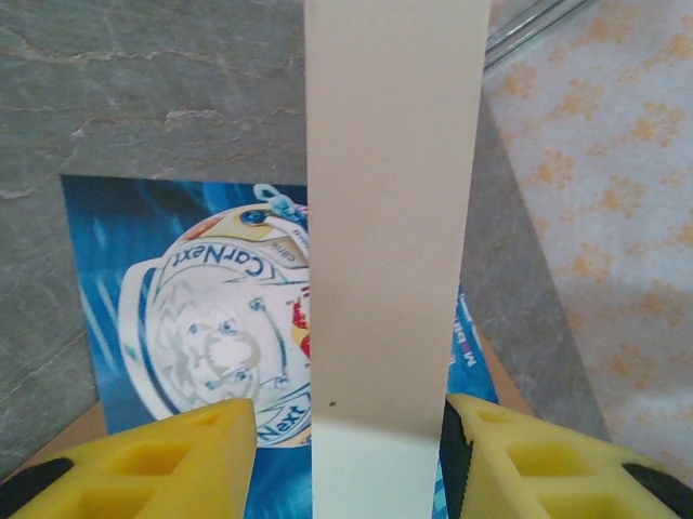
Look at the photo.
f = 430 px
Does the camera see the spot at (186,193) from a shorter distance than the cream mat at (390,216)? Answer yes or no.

No.

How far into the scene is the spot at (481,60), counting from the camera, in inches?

2.4 inches.

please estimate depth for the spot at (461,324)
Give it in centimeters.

37.1 centimeters.

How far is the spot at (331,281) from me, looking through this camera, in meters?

0.074 meters.

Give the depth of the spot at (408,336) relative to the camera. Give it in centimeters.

7.6 centimeters.

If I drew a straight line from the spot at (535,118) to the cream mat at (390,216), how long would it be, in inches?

25.2 inches.

